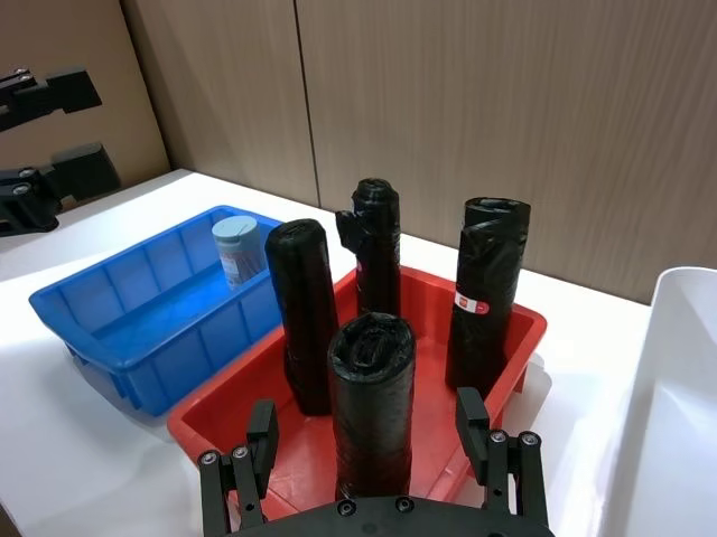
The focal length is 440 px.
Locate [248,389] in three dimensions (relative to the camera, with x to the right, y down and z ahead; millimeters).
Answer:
(-82, 91, 333)

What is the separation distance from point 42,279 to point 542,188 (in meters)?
0.632

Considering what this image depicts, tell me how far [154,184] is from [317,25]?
464mm

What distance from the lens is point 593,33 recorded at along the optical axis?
37.7 cm

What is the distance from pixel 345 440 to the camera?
21.6cm

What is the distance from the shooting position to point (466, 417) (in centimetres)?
14.6

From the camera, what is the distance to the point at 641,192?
0.414 meters

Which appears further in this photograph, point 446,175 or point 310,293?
point 446,175

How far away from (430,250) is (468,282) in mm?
260

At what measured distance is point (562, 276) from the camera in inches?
19.89

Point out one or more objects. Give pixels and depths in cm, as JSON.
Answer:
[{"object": "blue box", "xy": [122, 323], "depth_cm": 47.8}, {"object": "black tube", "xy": [371, 392], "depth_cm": 18.7}]

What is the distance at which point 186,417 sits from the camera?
0.291m

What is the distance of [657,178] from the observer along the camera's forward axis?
0.401m

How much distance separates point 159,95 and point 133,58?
6.9 cm

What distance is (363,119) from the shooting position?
1.862 ft

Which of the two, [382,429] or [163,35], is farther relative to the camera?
[163,35]

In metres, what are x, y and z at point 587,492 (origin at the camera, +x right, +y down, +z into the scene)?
(0.160, 0.155, 0.302)

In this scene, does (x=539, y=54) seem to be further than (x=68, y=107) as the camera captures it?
Yes
